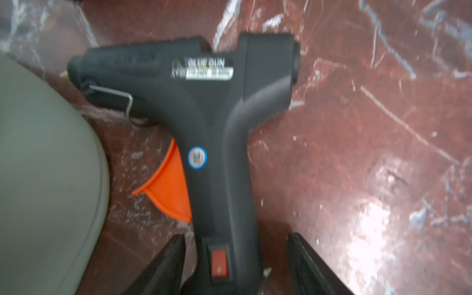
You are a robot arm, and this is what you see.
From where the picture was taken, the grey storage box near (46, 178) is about eight centimetres away.
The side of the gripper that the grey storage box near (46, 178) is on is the left.
